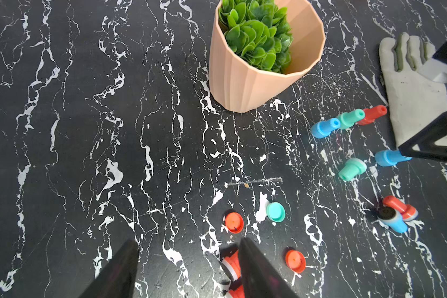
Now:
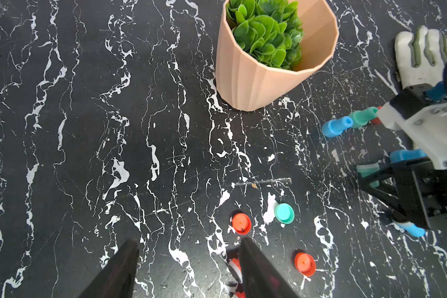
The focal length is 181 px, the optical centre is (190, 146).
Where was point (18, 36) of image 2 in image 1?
[9, 36]
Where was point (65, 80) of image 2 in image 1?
[58, 81]
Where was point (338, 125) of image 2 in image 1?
[327, 126]
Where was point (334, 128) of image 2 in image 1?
[323, 129]
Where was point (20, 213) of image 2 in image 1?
[11, 215]
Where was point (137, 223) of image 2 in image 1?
[131, 224]
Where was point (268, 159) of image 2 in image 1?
[260, 159]
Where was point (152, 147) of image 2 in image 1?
[146, 147]
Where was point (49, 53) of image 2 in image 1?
[41, 53]
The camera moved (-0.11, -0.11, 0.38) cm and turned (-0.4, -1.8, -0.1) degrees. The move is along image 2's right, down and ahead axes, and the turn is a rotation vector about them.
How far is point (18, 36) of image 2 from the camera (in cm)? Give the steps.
Match in image 1: (9, 36)
Lens distortion: small, but non-square pixels can throw off triangulation
Estimated depth ~ 31.1 cm
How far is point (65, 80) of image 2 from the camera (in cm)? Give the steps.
Match in image 1: (58, 81)
Lens distortion: small, but non-square pixels can throw off triangulation
Estimated depth ~ 29.6 cm
